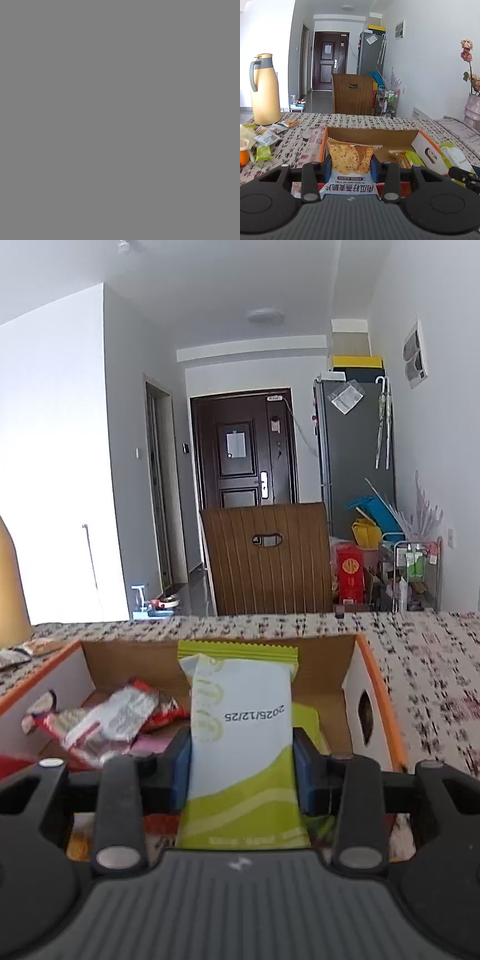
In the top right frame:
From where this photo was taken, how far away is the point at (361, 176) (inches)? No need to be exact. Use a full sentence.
In camera coordinates, the point at (361, 176) has a depth of 5 inches.
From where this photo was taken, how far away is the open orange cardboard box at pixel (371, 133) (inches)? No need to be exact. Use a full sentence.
In camera coordinates, the open orange cardboard box at pixel (371, 133) has a depth of 18 inches.
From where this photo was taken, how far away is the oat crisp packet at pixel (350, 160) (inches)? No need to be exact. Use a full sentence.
In camera coordinates, the oat crisp packet at pixel (350, 160) has a depth of 5 inches.
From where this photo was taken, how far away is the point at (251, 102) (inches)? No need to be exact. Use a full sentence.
In camera coordinates, the point at (251, 102) has a depth of 93 inches.
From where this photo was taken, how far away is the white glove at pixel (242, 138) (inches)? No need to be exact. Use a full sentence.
In camera coordinates, the white glove at pixel (242, 138) has a depth of 12 inches.
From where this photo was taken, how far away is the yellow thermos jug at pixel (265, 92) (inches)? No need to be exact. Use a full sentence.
In camera coordinates, the yellow thermos jug at pixel (265, 92) has a depth of 18 inches.
